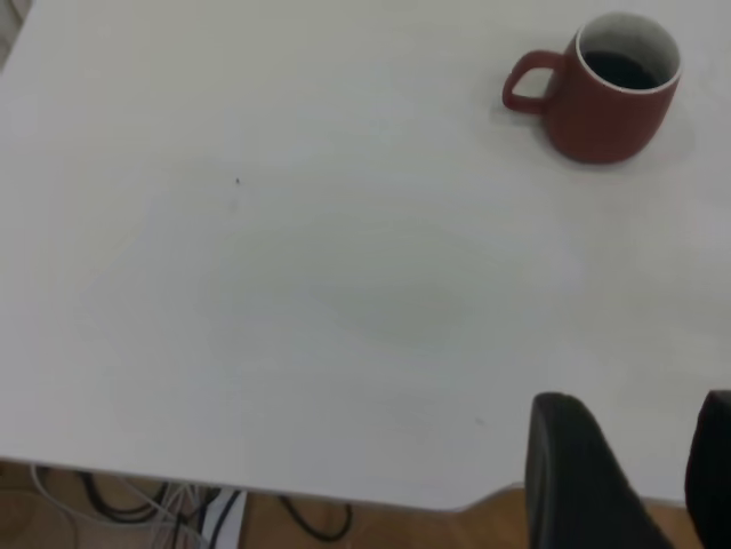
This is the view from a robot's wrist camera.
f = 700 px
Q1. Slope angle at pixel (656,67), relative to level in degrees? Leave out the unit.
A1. 69

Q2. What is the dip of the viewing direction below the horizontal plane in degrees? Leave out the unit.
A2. 63

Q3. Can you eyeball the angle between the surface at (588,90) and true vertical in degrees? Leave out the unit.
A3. 3

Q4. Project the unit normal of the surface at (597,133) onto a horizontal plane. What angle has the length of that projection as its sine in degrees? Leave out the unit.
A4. 90

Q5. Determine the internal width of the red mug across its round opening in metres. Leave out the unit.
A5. 0.074

